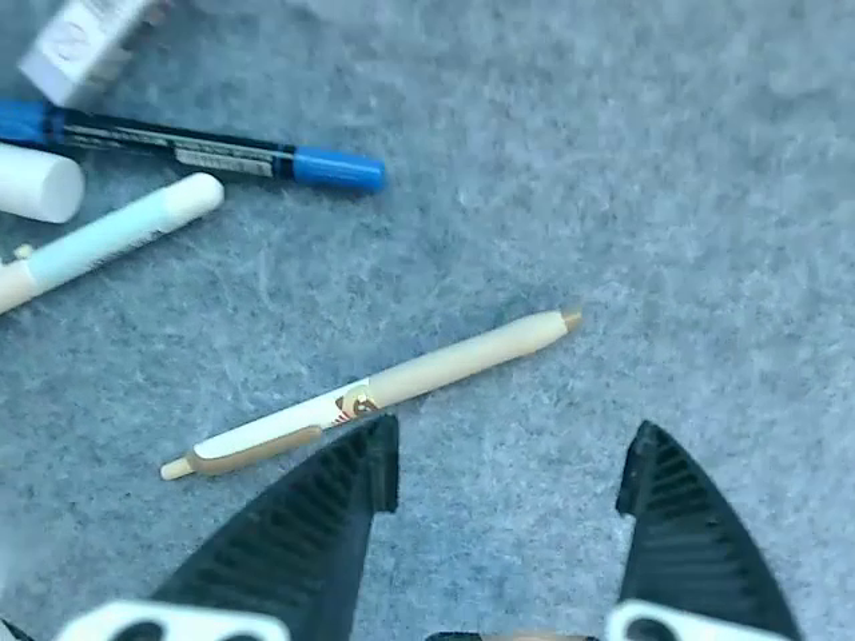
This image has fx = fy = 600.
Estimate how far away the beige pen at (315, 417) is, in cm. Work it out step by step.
True size: about 14.6 cm
Edge pixels: (161, 477), (580, 315)
Size in the image = sqrt((580 - 161)^2 + (477 - 315)^2) = 449 px
Distance from the camera = focal length * true size / size in the image = 600 * 14.6 / 449 = 19.5 cm
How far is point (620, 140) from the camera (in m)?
0.176
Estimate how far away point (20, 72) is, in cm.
18.3
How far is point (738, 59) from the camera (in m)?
0.170
